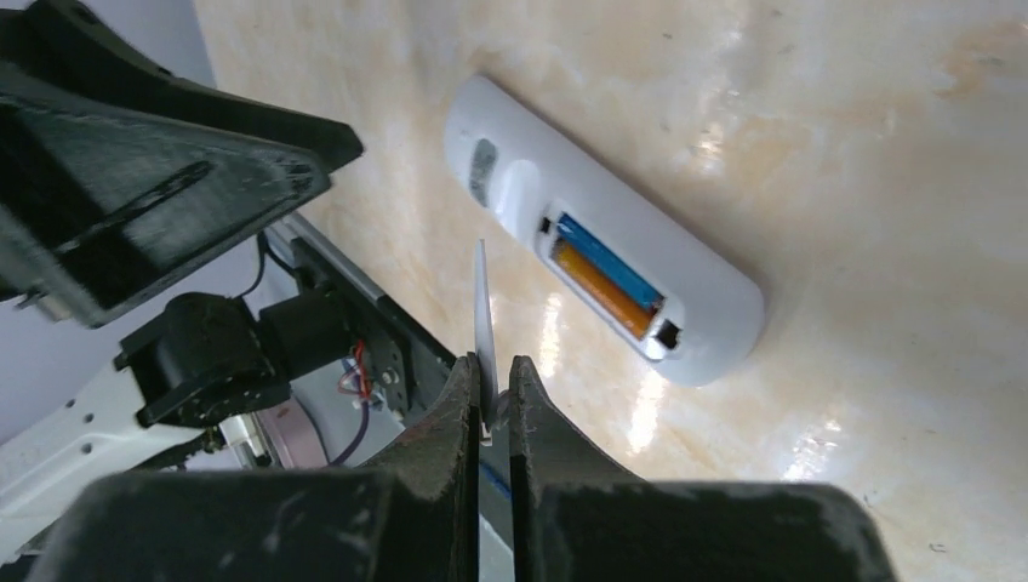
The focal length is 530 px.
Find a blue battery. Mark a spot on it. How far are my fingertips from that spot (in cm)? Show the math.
Where the fingertips would meet: at (500, 367), depth ≈ 14.9 cm
Blue battery: at (576, 235), depth ≈ 17.3 cm
Forward = object depth - fingertip depth = 17.3 - 14.9 = 2.4 cm
Right of the fingertips ≈ 2.4 cm
Down from the fingertips ≈ -4.0 cm
Straight-line distance = √(forward² + right² + down²) = √(2.4² + 2.4² + (-4.0)²) = 5.2 cm
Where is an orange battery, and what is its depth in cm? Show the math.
Location: (605, 291)
Edges: (553, 247), (646, 329)
Size in the image = √((646 - 553)² + (329 - 247)²) = 124 px
Actual size ≈ 4.3 cm
Depth = focal length × actual size / size in the image = 530 × 4.3 / 124 = 18.4 cm
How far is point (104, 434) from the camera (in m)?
0.339
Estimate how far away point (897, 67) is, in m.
0.108
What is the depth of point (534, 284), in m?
0.237
